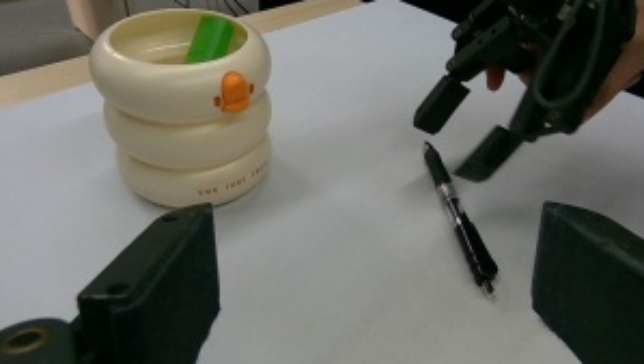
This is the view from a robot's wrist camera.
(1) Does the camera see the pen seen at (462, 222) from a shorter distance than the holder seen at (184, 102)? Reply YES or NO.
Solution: NO.
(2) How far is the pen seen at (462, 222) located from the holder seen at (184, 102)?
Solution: ~18.4 cm.
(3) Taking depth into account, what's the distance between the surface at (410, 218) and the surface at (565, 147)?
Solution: ~17.8 cm.
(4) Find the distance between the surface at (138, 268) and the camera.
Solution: ~7.7 cm.
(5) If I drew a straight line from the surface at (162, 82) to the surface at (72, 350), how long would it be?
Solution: ~20.1 cm.
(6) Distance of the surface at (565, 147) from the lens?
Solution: ~39.4 cm.
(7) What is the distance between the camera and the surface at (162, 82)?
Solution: ~24.6 cm.
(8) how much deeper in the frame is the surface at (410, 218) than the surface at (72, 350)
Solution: ~24.9 cm.
